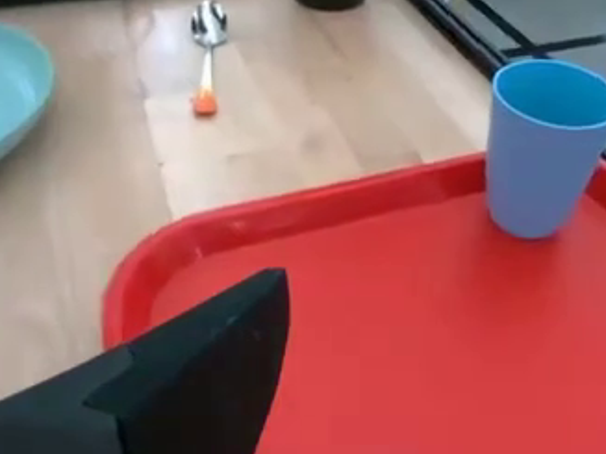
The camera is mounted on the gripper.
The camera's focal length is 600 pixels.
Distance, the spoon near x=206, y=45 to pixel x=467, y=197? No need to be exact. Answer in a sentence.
Measured point to point, the spoon near x=206, y=45 and pixel x=467, y=197 are 12 in apart.
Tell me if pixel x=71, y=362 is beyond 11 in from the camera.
yes
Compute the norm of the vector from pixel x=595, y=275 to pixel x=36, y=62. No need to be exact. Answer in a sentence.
distance from pixel x=595, y=275 to pixel x=36, y=62 is roughly 18 in
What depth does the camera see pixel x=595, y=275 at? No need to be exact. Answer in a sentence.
Pixel x=595, y=275 sits 14 in from the camera.
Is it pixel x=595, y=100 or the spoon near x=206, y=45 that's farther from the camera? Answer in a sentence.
Comparing the spoon near x=206, y=45 and pixel x=595, y=100, the more distant object is the spoon near x=206, y=45.
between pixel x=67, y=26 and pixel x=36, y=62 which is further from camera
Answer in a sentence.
Between pixel x=67, y=26 and pixel x=36, y=62, the one lying at greater depth is pixel x=67, y=26.
